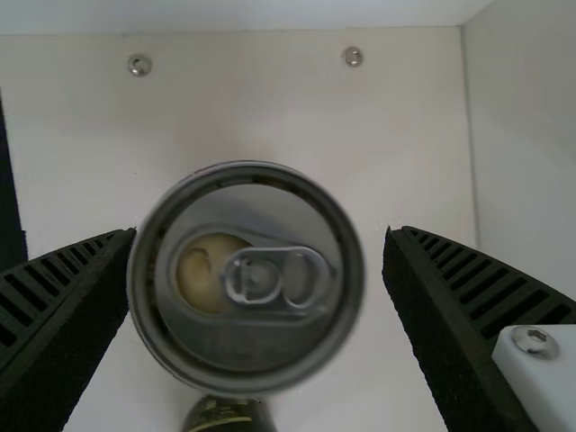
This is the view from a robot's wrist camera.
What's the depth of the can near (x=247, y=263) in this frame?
roughly 8.0 centimetres
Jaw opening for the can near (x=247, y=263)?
roughly 5.4 centimetres
